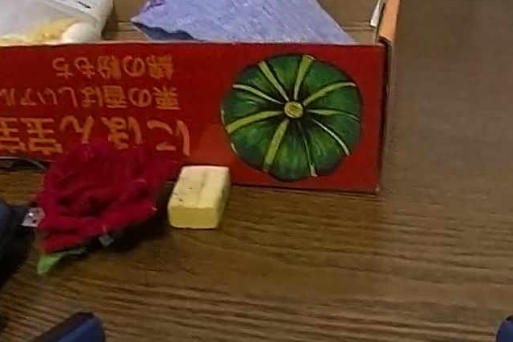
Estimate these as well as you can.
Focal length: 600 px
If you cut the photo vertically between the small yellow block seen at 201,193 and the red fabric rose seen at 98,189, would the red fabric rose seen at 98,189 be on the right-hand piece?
No.
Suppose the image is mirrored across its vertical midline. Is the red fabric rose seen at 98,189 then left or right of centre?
Right.
